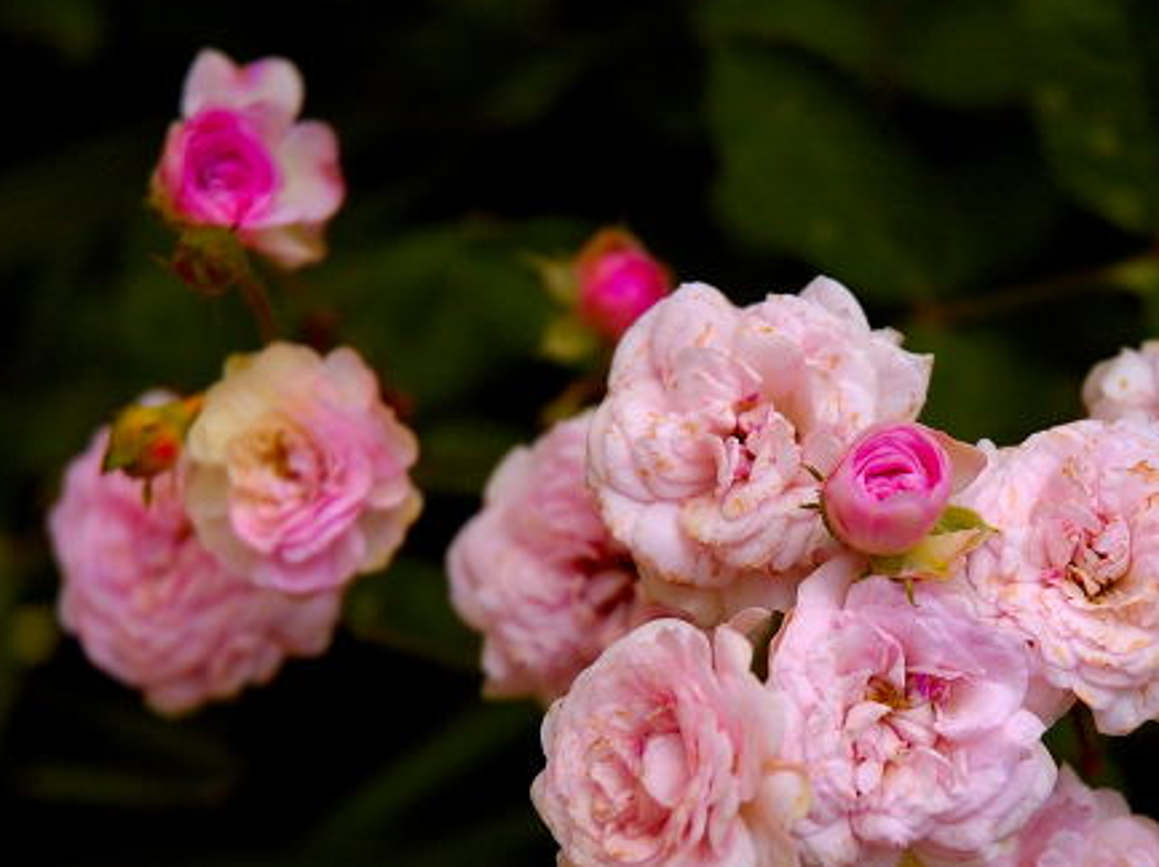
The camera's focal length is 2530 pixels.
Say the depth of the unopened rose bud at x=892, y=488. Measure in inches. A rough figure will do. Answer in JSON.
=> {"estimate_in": 11}
